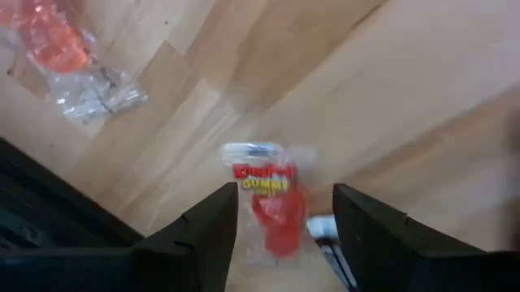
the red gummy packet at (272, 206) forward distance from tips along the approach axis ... 0.7 centimeters
